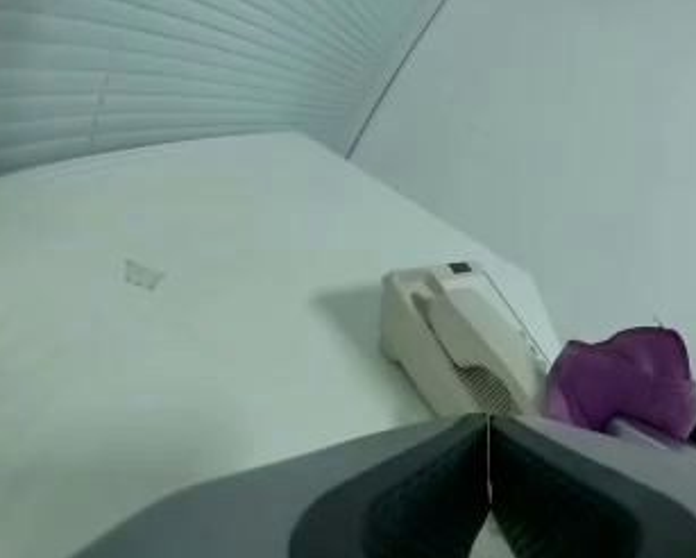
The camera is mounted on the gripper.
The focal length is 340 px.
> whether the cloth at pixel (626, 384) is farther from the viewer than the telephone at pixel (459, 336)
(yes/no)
No.
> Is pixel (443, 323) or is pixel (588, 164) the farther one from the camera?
Pixel (588, 164), I'd say.
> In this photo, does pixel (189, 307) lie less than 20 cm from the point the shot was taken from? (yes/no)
No.
